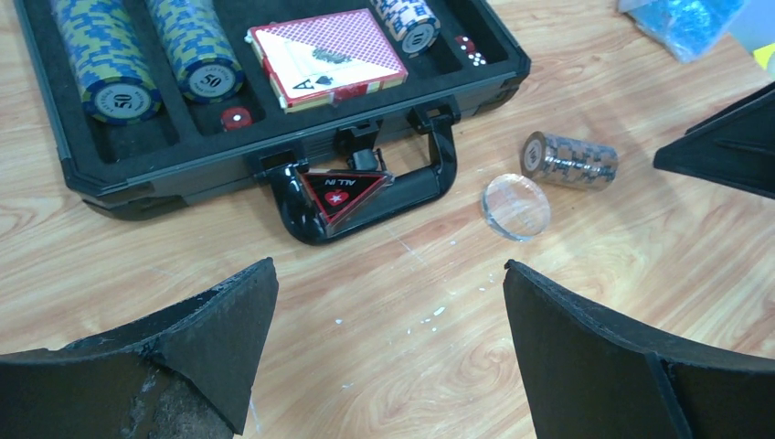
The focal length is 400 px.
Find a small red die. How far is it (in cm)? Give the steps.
Location: (236, 117)
Opposite edges: (221, 121), (250, 114)
Size in pixels = sqrt((250 - 221)^2 + (121 - 114)^2) = 30 px
Real size ≈ 1.8 cm
Distance from the camera = focal length * real size / size in pixels = 400 * 1.8 / 30 = 24.0 cm
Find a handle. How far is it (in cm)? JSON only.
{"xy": [402, 194], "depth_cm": 28.1}
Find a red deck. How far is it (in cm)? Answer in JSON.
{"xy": [327, 56], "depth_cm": 26.6}
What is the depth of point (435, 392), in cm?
25.4
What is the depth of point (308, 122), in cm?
25.1
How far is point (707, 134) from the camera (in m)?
0.240
